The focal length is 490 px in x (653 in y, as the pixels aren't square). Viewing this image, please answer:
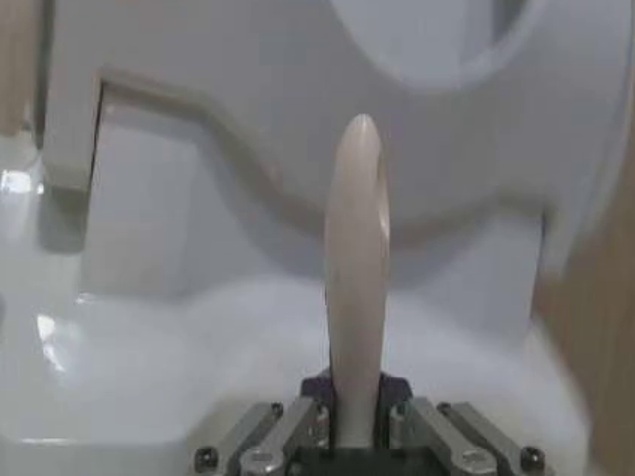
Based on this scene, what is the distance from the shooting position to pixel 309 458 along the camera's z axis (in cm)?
12.7

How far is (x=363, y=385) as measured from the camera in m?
0.163

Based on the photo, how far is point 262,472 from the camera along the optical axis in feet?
0.373

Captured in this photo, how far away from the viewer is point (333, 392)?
0.168m

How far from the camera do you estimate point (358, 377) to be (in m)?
0.163
